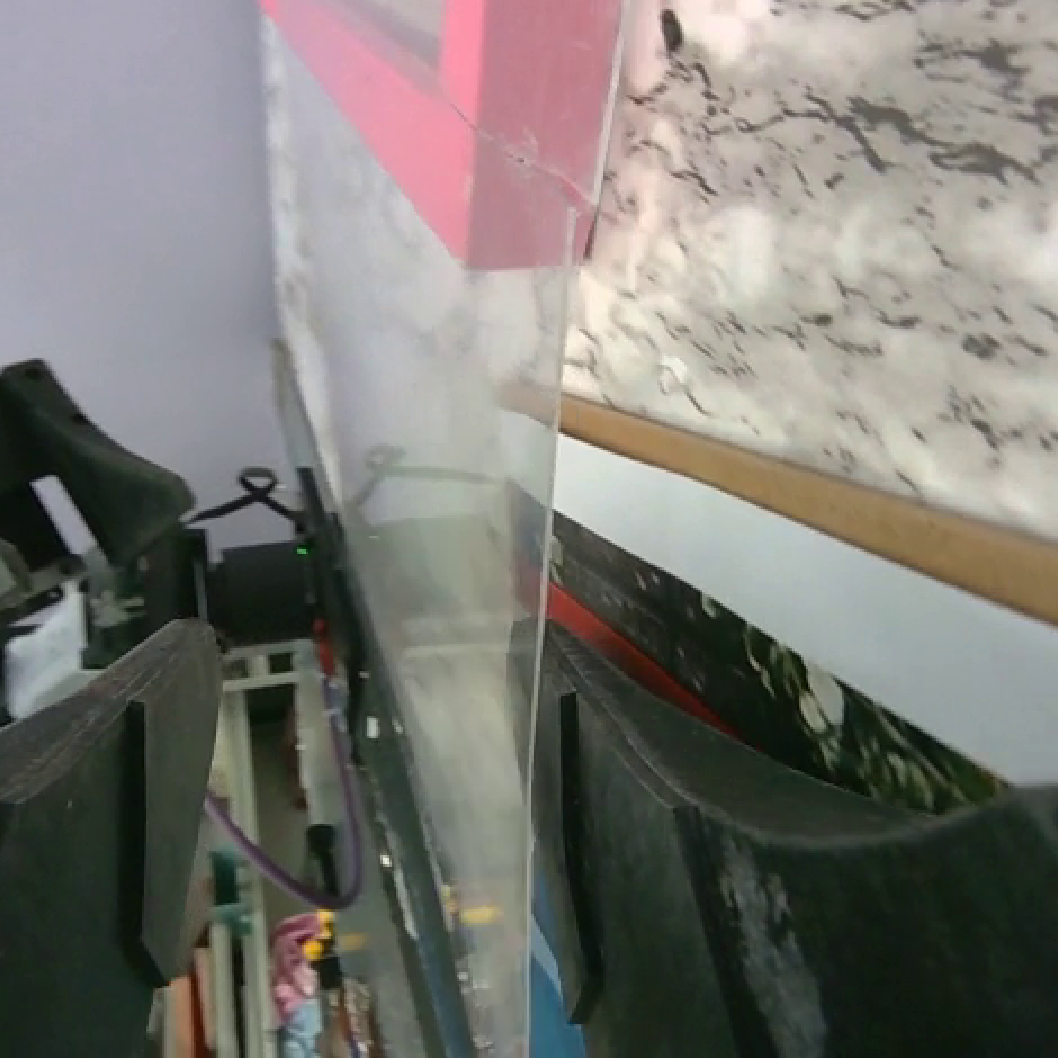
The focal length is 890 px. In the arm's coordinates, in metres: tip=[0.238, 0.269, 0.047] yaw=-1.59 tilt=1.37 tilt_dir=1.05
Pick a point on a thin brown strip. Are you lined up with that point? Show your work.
Thin brown strip: at (1054, 584)
Going straight down, the gripper lands at: (585, 612)
Error right in the picture ~ 0.083 m
Error up in the picture ~ 0.045 m
Picture right, in the arm's axes = (cos(yaw), sin(yaw)) = (cos(-1.59), sin(-1.59)) = (-0.019, -1.000)
Picture up, in the arm's axes = (-sin(yaw), cos(yaw)) = (1.000, -0.019)
Move = error right * picture right + error up * picture up = 0.083 * (-0.019, -1.000) + 0.045 * (1.000, -0.019) = (0.043, -0.084) m
New position = tip + move = (0.238, 0.269) + (0.043, -0.084) = (0.281, 0.185) m
Distance to move = sqrt(0.043**2 + (-0.084)**2) = 0.094 m
Lined up (within 0.02 m)? 0.094 >= 0.02, so no
